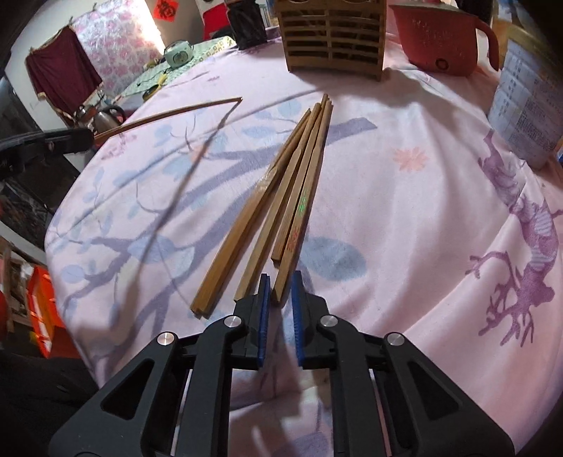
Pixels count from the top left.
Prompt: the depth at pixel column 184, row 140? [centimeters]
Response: 22.2

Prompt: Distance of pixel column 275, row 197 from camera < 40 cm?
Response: Yes

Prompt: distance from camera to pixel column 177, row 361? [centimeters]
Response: 6.1

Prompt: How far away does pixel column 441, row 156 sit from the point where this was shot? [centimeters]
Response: 15.1

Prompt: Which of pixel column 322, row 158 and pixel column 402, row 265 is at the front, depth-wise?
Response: pixel column 402, row 265

